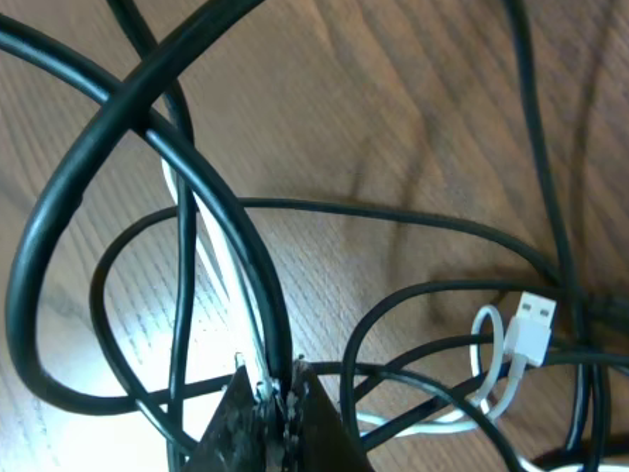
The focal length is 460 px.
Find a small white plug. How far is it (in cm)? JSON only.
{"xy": [528, 340], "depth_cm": 15.9}
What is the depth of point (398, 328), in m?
0.21
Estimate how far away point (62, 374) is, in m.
0.26
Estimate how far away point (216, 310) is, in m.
0.24
